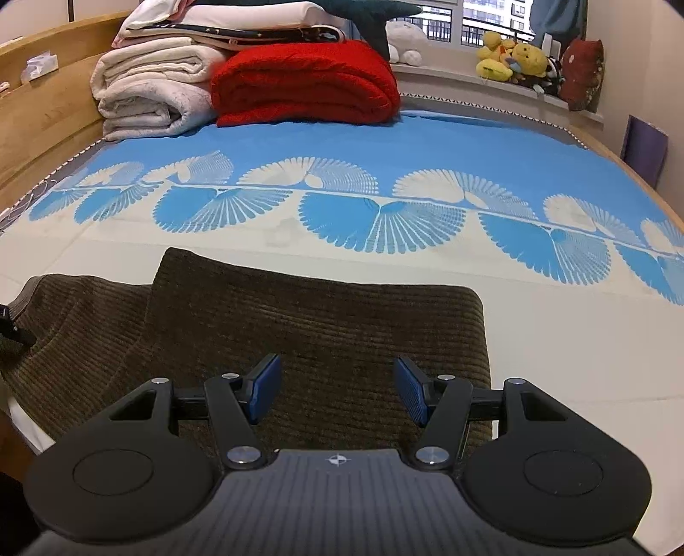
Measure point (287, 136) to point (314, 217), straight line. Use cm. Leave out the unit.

44.0

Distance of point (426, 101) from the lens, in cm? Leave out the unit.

113.3

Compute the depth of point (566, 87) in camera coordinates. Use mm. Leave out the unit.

992

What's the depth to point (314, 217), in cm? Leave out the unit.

49.8

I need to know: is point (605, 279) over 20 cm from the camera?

yes

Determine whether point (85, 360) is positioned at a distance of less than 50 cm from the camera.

yes

